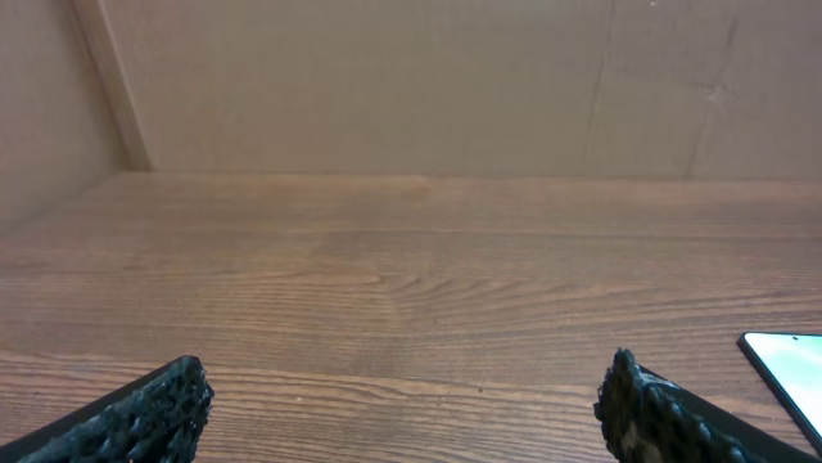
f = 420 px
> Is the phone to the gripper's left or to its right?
Right
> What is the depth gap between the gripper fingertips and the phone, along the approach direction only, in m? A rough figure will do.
Around 0.16 m
